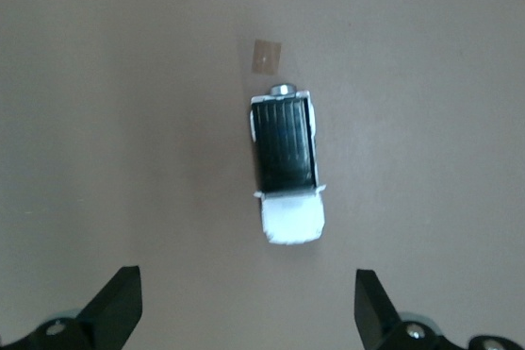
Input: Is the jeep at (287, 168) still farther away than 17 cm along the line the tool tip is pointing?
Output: Nope
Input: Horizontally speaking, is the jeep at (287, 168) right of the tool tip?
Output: Yep
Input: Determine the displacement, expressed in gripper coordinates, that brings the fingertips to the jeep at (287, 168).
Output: 2.2 cm right, then 2.8 cm up, then 12.5 cm forward
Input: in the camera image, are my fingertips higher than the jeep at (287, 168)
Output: Nope
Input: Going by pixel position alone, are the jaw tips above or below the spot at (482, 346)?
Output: Above
